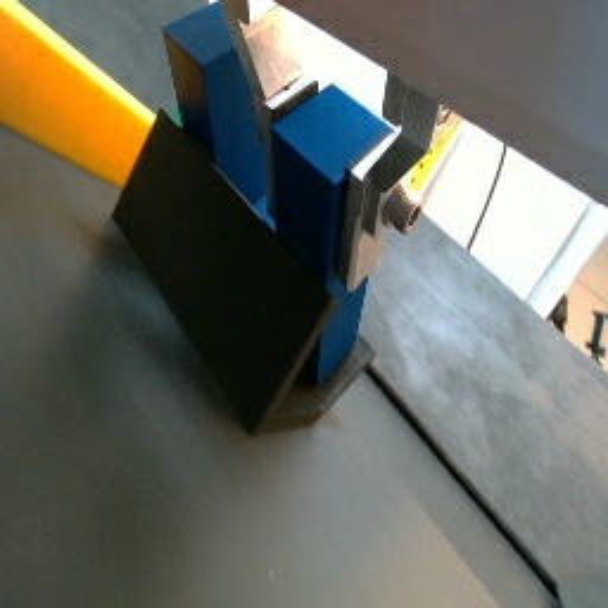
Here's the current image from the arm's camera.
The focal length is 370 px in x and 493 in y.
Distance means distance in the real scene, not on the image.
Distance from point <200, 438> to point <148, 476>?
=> 2.6 centimetres
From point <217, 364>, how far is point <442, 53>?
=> 11.4 centimetres
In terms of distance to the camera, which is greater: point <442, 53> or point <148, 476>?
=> point <148, 476>
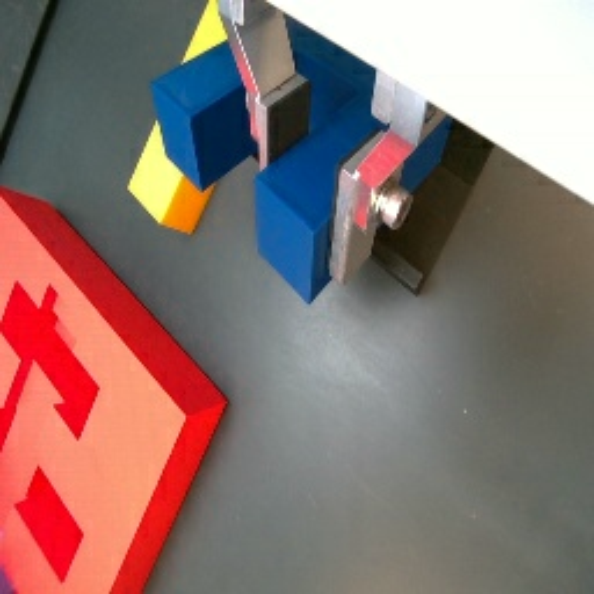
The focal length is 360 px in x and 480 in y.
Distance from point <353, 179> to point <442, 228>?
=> 12.2 centimetres
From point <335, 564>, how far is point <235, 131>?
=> 21.0 centimetres
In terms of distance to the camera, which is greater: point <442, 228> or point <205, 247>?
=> point <205, 247>
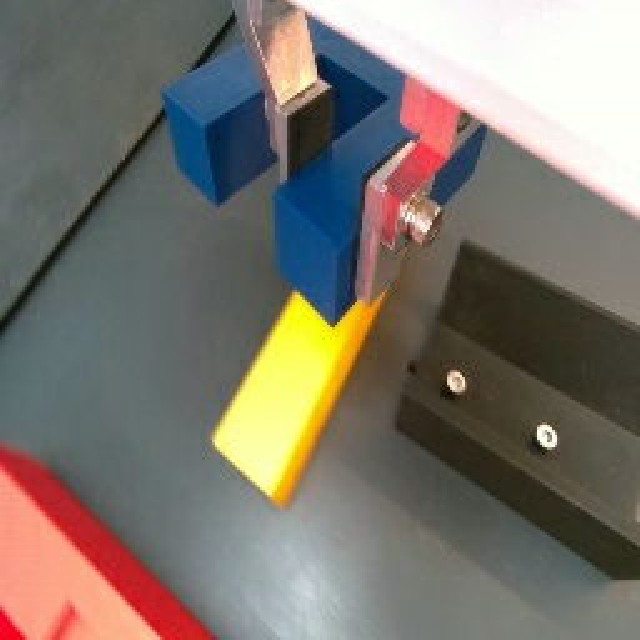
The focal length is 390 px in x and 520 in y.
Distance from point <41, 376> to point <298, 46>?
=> 25.0 centimetres
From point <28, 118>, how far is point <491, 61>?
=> 33.9 centimetres
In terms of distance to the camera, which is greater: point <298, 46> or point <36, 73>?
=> point <36, 73>
